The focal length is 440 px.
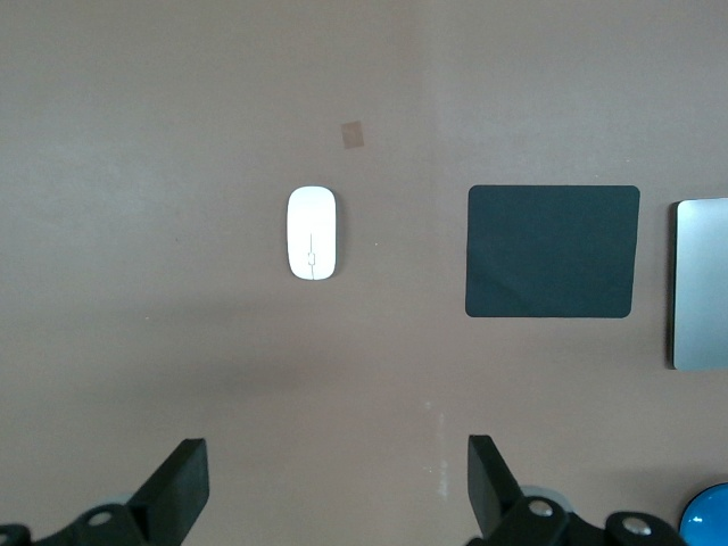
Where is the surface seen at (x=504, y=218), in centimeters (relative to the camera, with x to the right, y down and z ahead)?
(16.5, -7.1, 53.2)

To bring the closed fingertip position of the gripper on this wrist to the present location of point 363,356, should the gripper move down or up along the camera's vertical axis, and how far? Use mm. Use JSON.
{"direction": "down", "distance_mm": 38}

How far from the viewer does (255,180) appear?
0.530 meters

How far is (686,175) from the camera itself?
0.521 meters

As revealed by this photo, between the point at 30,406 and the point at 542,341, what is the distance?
67.3cm

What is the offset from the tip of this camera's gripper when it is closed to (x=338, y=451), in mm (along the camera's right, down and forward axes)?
(-28, 166, 415)

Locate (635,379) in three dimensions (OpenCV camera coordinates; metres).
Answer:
(0.343, 0.130, 0.560)

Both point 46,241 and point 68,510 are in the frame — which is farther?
point 68,510

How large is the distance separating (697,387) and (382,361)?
1.332ft

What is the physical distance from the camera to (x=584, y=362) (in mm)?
558

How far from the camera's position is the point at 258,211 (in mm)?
535

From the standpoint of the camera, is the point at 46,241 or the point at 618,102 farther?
the point at 46,241

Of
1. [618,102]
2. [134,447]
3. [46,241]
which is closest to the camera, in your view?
[618,102]

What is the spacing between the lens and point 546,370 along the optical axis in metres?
0.560

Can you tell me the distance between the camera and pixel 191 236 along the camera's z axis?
54.1 centimetres

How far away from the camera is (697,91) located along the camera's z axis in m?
0.506

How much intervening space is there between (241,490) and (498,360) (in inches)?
15.12

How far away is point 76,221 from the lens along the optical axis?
54.1 cm

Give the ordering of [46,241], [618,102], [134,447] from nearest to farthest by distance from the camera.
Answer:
[618,102], [46,241], [134,447]

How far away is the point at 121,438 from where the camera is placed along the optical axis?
0.582 meters

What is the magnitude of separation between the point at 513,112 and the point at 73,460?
2.366 feet

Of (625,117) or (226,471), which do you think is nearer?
(625,117)

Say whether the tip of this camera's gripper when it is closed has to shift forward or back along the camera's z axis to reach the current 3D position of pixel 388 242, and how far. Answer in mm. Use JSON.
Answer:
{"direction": "forward", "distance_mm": 375}

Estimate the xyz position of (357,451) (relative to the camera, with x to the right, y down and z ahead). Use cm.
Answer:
(-1.3, 22.8, 57.9)

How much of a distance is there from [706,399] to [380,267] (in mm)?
455

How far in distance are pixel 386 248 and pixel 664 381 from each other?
1.302ft

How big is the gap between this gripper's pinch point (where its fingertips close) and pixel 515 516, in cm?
7.7
